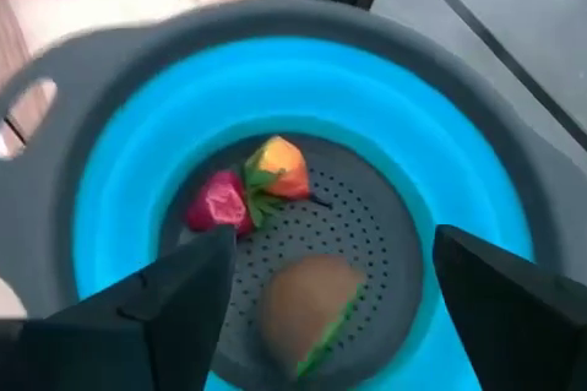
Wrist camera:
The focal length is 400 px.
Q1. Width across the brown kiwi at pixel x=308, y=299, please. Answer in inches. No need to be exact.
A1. about 2 in

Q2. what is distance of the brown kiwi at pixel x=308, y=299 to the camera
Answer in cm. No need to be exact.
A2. about 17 cm

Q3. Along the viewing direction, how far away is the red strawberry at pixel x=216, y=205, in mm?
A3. about 191 mm

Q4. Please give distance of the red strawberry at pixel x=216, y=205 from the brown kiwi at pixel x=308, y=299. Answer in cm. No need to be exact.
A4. about 6 cm

